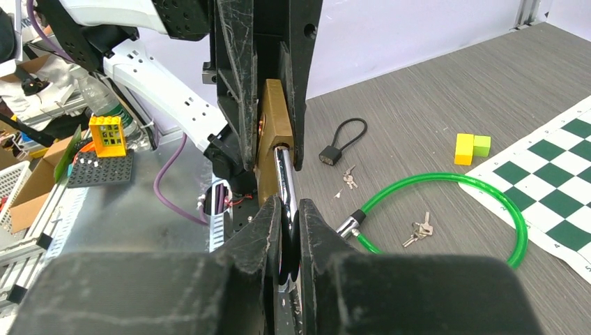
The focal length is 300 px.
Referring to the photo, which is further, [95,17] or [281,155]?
[95,17]

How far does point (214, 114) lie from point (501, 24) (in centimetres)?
79.7

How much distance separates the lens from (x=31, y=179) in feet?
2.955

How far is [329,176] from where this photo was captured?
568 millimetres

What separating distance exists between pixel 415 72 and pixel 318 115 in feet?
0.846

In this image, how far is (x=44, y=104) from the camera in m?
1.120

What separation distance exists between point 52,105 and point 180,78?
0.729 meters

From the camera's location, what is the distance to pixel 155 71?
45.6cm

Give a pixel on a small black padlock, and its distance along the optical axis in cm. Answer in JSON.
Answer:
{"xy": [333, 150], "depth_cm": 58.5}

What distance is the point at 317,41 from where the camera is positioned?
0.739 metres

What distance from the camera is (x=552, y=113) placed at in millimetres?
526

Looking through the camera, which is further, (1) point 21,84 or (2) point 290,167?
(1) point 21,84

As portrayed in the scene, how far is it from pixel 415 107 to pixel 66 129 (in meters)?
1.376

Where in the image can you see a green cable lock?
(446, 176)

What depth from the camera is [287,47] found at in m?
0.178

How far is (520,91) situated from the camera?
583 millimetres

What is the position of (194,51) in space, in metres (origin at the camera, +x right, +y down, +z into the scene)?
(-0.241, -0.274, 0.707)

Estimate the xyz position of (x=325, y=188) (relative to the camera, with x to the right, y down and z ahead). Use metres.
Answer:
(0.051, 0.037, 0.550)

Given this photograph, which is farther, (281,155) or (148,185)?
(148,185)
